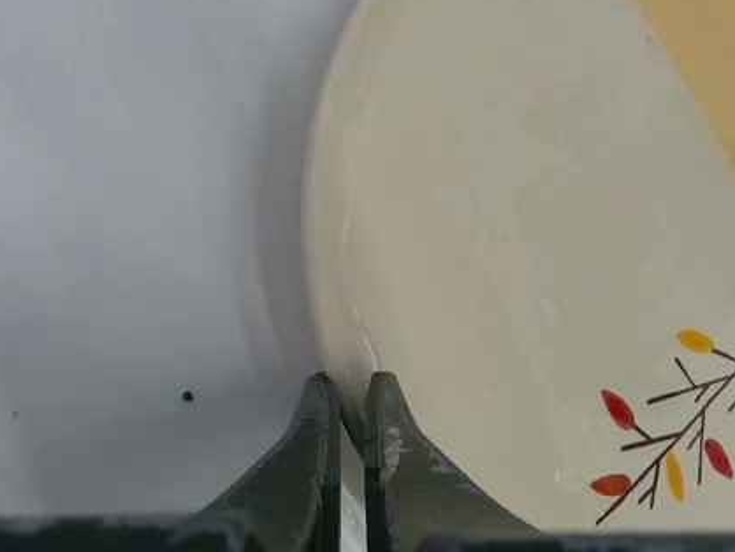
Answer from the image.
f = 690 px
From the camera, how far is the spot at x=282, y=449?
Around 10.1 centimetres.
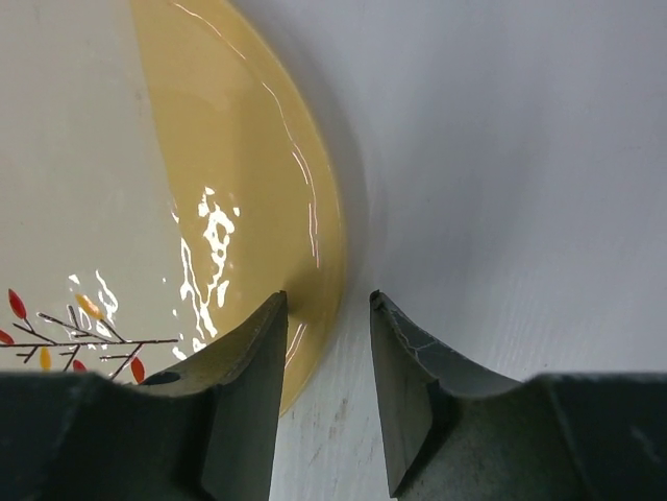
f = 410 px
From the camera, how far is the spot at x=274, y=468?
Around 18.5 centimetres.
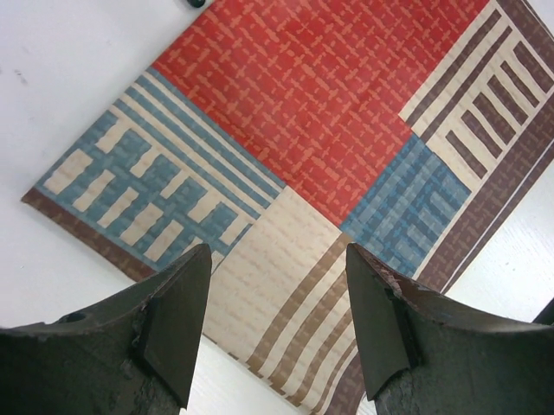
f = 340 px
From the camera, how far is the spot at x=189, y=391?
Around 11.6 centimetres.
